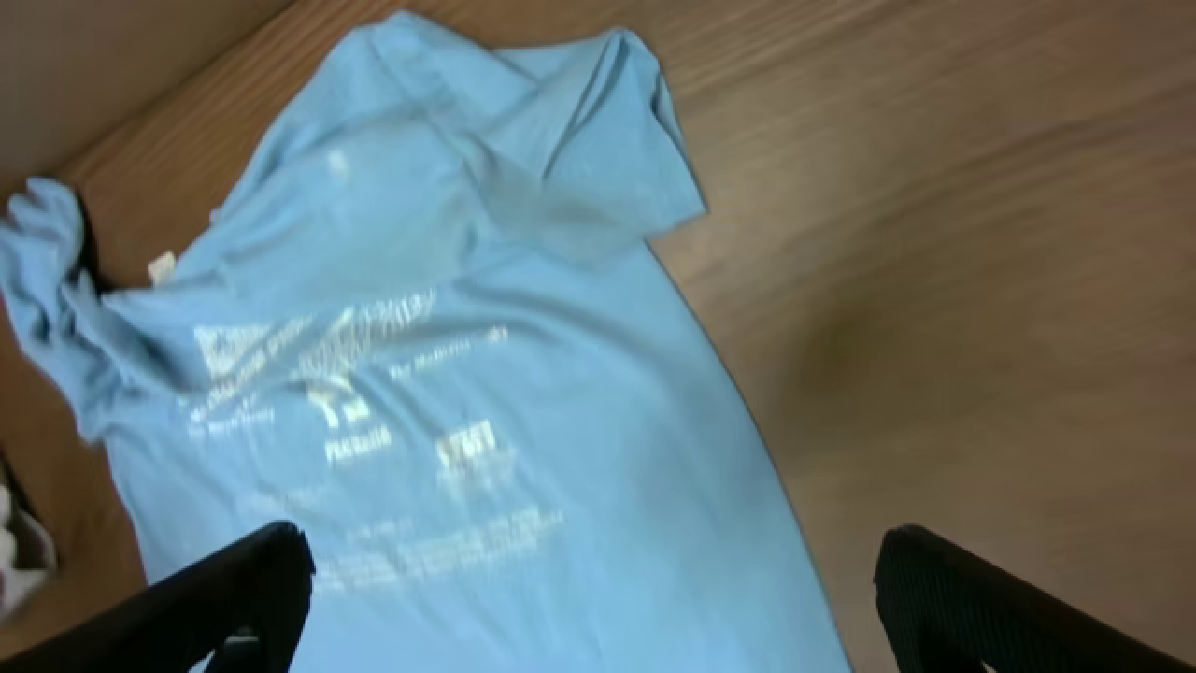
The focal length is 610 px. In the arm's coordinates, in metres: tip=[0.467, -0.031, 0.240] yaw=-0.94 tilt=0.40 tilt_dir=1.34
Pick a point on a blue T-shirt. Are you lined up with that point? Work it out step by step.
Blue T-shirt: at (408, 372)
Going straight down, the gripper lands at: (715, 342)
Error right in the image ~ -0.194 m
Error up in the image ~ -0.029 m
Image right, in the arm's axes = (cos(yaw), sin(yaw)) = (cos(-0.94), sin(-0.94)) = (0.590, -0.808)
Image up, in the arm's axes = (-sin(yaw), cos(yaw)) = (0.808, 0.590)
Move = error right * image right + error up * image up = -0.194 * (0.590, -0.808) + (-0.029) * (0.808, 0.590) = (-0.138, 0.140) m
Target = tip + move = (0.467, -0.031) + (-0.138, 0.140) = (0.329, 0.109) m
Distance to move = sqrt((-0.138)**2 + 0.140**2) = 0.197 m
Lined up (within 0.02 m)? 0.197 >= 0.02, so no
